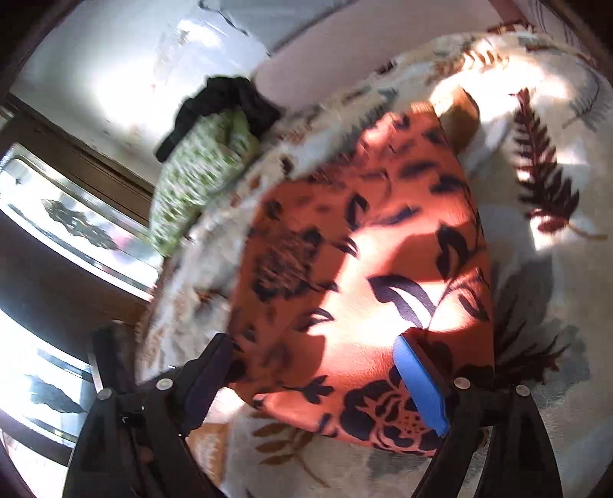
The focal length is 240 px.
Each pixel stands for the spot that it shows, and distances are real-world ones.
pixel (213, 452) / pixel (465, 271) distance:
34 cm
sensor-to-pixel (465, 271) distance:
11 cm
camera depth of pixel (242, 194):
46 cm
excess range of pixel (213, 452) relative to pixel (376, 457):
10 cm
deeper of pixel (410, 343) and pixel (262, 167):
pixel (262, 167)
